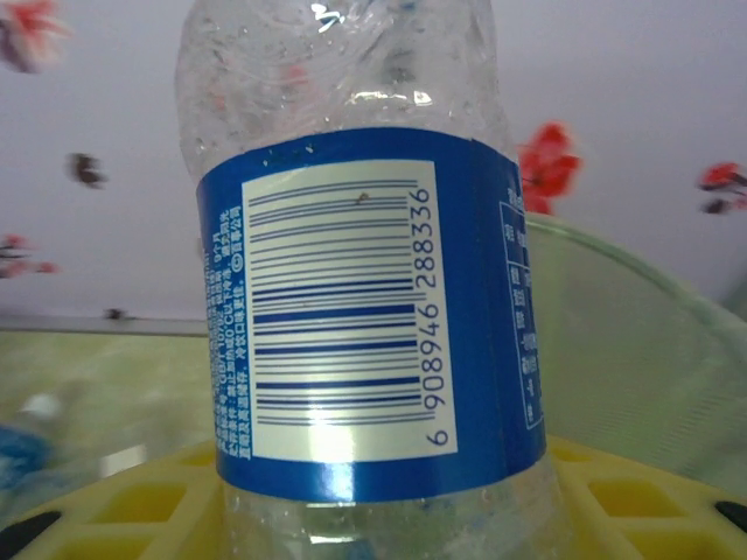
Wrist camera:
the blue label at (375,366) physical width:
2.0 inches
